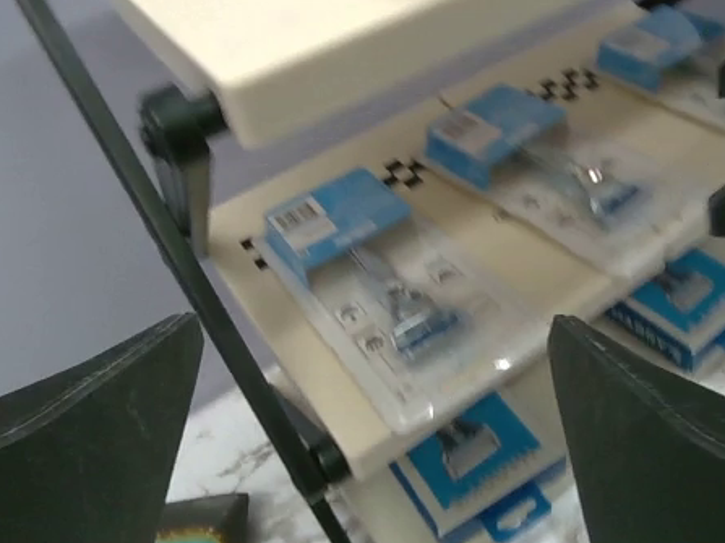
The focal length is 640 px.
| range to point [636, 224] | 38.2 cm |
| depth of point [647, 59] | 48.0 cm |
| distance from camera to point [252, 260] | 43.4 cm |
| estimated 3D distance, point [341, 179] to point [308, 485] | 21.0 cm |
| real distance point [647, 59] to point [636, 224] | 17.9 cm |
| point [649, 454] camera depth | 9.2 cm |
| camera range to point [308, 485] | 32.0 cm |
